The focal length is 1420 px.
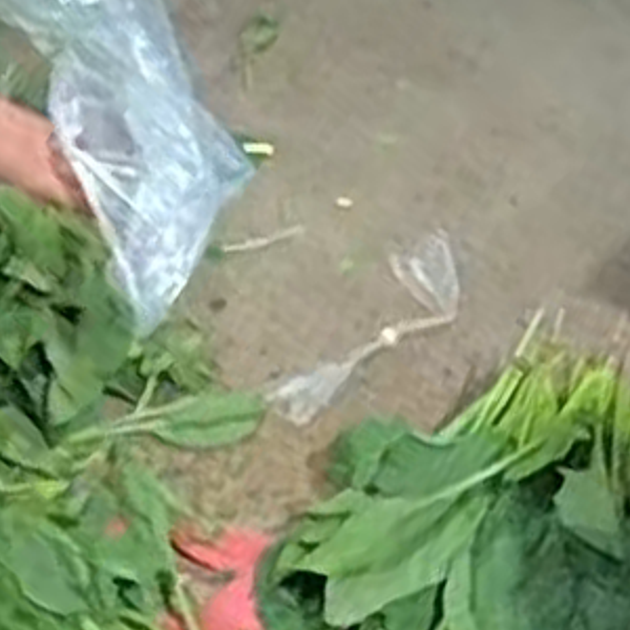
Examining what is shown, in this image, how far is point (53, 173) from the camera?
1269 mm

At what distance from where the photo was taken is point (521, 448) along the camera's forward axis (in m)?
1.012

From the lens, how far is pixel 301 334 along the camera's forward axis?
4.293 ft

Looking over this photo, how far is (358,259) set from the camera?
1.362 metres

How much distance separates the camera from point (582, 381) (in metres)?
1.088

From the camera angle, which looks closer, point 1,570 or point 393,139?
point 1,570

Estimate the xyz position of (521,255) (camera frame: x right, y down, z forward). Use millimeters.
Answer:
(213, -62, 1451)

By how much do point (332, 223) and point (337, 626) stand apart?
0.529 m

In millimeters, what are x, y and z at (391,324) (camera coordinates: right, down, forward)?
(72, 9, 1321)

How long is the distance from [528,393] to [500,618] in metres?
0.206

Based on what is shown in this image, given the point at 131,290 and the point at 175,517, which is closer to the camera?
the point at 175,517

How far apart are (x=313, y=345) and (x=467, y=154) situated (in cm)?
35.7

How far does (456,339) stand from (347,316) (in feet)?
0.355

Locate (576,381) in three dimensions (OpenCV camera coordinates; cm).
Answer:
(20.4, 5.2, 109.5)

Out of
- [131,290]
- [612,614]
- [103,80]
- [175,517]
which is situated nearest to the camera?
[612,614]

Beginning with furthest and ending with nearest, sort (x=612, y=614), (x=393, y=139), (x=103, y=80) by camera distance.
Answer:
(x=393, y=139) > (x=103, y=80) > (x=612, y=614)

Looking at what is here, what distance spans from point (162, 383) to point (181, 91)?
0.980 feet

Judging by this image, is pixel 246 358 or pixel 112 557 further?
pixel 246 358

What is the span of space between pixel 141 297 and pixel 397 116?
49.7 centimetres

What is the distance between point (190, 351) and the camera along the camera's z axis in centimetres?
124.4

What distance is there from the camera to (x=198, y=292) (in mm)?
1303

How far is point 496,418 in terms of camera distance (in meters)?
1.064

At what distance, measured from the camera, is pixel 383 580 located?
3.226 ft
